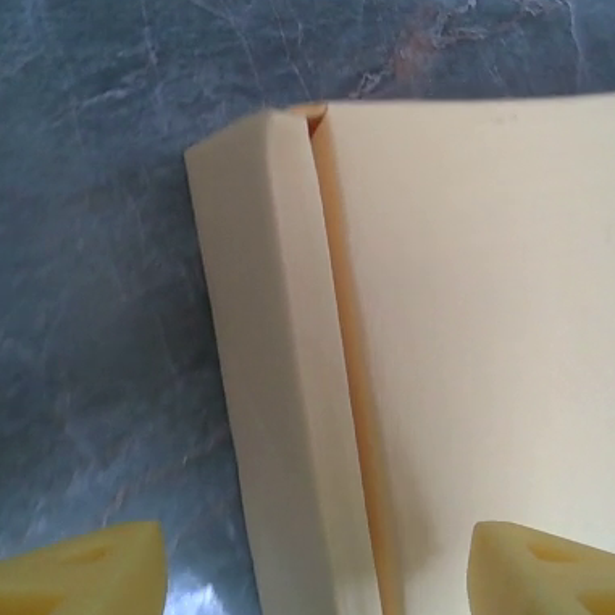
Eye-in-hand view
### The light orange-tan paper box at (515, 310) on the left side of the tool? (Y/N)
N

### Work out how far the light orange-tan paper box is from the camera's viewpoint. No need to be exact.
4 in

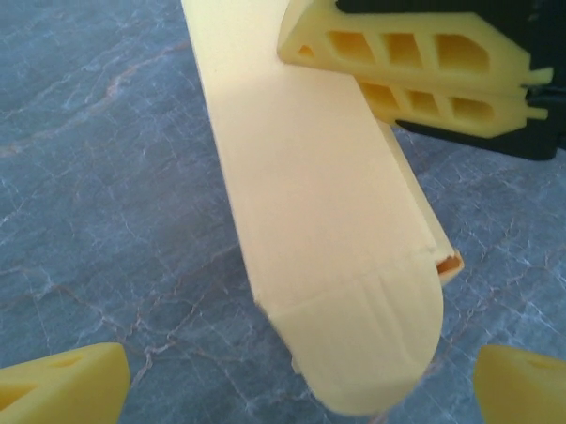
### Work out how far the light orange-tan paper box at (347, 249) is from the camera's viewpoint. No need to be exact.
3 in

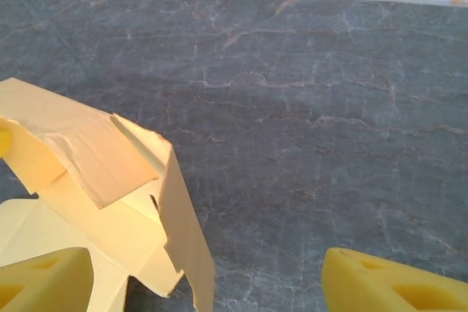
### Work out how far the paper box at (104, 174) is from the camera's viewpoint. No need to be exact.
6 in

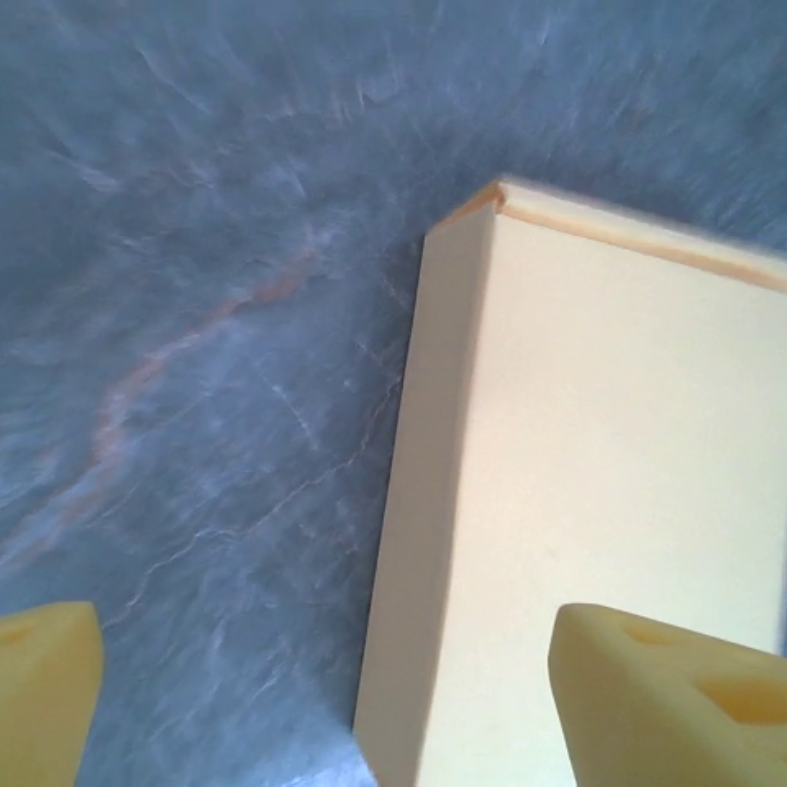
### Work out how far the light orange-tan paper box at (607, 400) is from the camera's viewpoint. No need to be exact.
6 in

